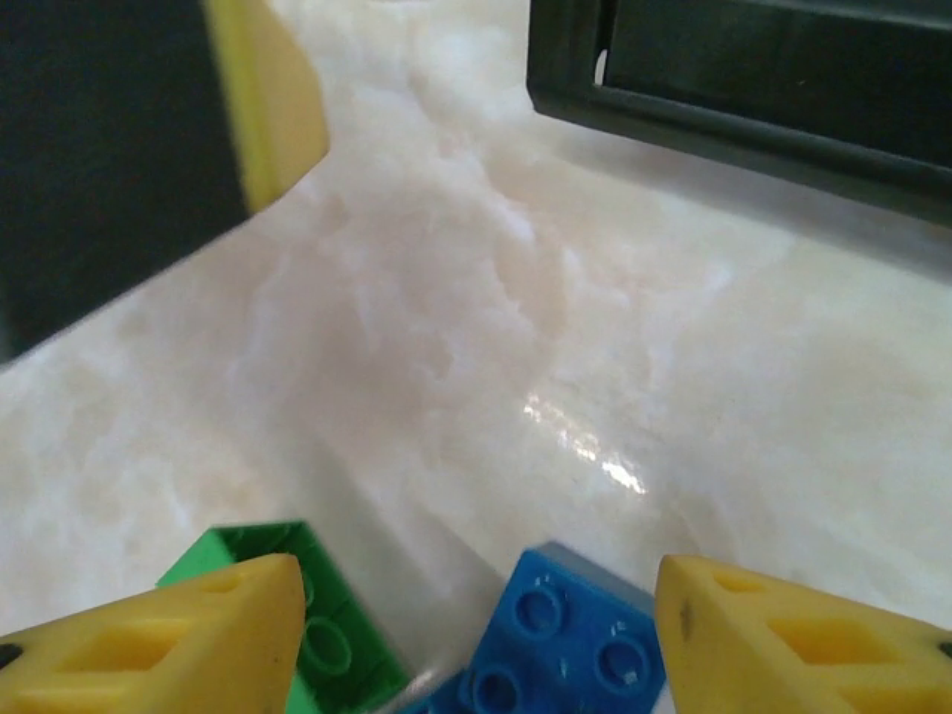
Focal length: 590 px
(1) Would a coin placed midway between the green lego at pixel x=348, y=670 and the blue brick at pixel x=570, y=646 be on the right of the blue brick at pixel x=570, y=646 in the photo?
Solution: no
(2) If a person has spotted the green lego at pixel x=348, y=670, is looking leftward in the picture the right advice for finding the blue brick at pixel x=570, y=646?
Solution: no
